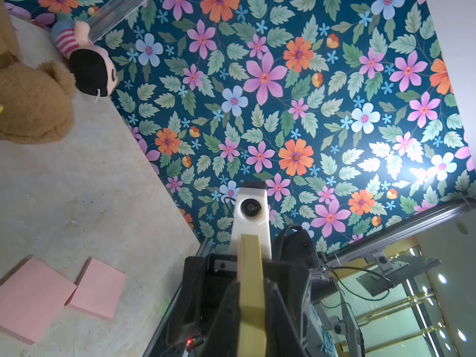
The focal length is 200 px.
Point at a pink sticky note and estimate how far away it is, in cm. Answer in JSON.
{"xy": [95, 298], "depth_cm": 35.5}
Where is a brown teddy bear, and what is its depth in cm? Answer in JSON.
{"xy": [35, 93], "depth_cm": 30.3}
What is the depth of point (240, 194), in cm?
19.6
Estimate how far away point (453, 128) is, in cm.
64.4
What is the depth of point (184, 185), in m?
0.754
